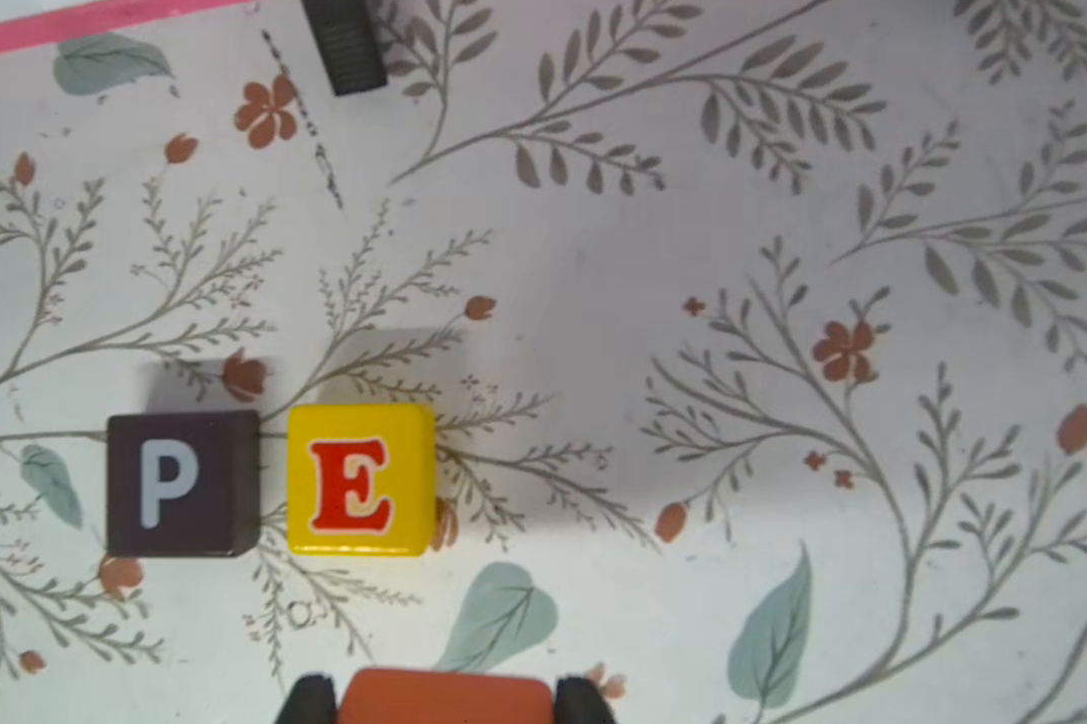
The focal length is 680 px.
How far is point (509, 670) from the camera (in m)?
0.153
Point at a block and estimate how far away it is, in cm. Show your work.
Position in the image: (363, 471)
Edges: (288, 480), (436, 480)
Apparent size = 436 − 288 = 148 px
Real size ≈ 3.1 cm
Distance from the camera = focal length × real size ÷ apparent size = 680 × 3.1 ÷ 148 = 14.2 cm
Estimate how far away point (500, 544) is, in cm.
15.5
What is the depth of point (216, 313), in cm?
16.6
